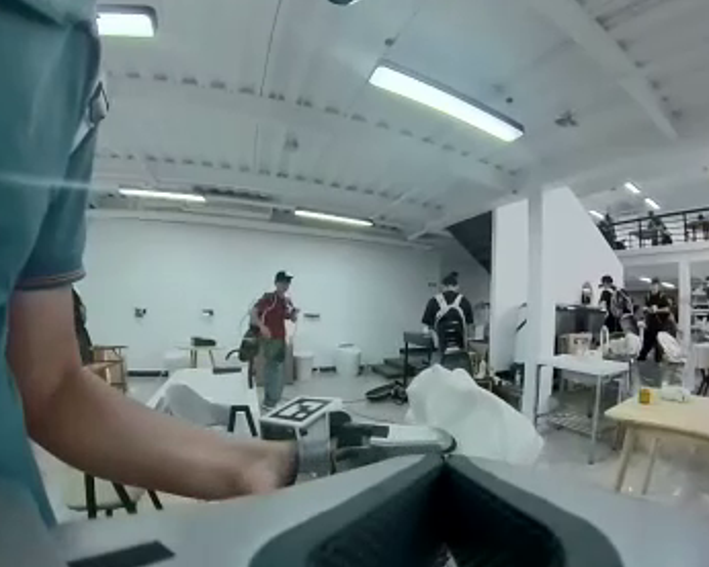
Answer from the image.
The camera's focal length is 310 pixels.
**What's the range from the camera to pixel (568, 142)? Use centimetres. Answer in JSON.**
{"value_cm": 232.5}

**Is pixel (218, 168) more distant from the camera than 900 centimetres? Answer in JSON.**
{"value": false}

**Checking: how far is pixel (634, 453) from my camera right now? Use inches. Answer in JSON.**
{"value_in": 62.2}

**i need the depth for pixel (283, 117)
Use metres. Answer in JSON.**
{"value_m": 2.554}

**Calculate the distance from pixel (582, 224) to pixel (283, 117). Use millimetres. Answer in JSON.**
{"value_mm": 4430}

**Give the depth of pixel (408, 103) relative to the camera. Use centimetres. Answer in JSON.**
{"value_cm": 234.0}

